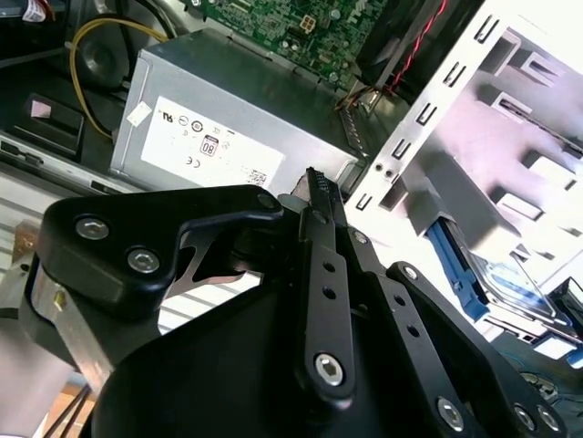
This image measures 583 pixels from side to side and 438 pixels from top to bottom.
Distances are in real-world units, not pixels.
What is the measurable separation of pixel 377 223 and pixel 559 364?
1942 millimetres

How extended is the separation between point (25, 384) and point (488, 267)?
485mm

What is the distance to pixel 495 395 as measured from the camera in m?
0.078

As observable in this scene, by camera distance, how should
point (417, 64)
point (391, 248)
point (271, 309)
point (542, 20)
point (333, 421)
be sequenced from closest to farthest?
point (333, 421)
point (271, 309)
point (417, 64)
point (542, 20)
point (391, 248)

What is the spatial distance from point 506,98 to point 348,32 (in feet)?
0.494

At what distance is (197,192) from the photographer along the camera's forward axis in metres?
0.102

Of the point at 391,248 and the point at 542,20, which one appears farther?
the point at 391,248

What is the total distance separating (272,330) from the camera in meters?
0.077

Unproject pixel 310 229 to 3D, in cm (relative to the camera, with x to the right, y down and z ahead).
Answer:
(0.6, 0.4, 11.1)

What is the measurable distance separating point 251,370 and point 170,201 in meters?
0.049

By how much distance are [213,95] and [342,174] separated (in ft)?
0.285

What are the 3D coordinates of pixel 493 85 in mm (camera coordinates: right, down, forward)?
(188, -122, 330)

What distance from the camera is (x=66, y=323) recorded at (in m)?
0.075

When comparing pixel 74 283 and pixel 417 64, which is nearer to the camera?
pixel 74 283

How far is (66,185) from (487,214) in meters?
0.286

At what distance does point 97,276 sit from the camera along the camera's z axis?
0.226 feet

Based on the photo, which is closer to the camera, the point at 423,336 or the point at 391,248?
the point at 423,336

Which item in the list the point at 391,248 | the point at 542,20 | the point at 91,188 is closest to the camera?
the point at 91,188

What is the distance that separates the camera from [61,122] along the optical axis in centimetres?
21.4

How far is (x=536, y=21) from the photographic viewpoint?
30.5 cm

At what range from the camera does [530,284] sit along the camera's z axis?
1.090 ft

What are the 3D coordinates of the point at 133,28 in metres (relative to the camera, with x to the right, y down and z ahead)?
(-0.138, -0.166, 0.315)

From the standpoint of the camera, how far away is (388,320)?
0.275 feet
